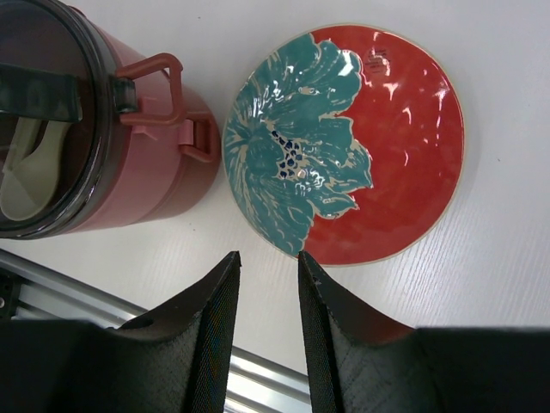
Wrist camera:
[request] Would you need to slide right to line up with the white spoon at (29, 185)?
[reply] No.
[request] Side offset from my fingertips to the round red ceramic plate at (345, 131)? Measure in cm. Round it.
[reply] 7 cm right.
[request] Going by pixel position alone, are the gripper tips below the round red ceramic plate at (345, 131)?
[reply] Yes.
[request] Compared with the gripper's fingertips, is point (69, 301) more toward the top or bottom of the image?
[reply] Bottom.
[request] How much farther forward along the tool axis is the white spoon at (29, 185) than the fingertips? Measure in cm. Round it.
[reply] 6 cm.
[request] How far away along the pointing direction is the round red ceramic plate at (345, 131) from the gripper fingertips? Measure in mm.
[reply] 176 mm.
